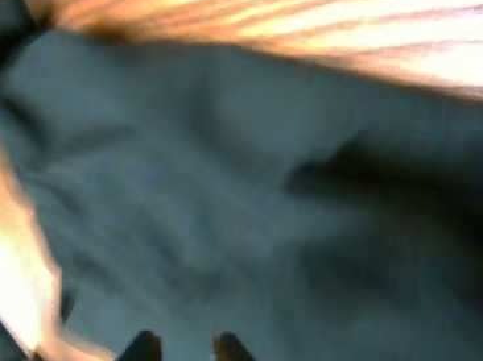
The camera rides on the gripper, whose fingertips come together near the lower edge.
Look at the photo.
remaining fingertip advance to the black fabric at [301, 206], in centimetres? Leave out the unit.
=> 5.4
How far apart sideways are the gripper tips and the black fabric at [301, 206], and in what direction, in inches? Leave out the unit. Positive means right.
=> +1.5
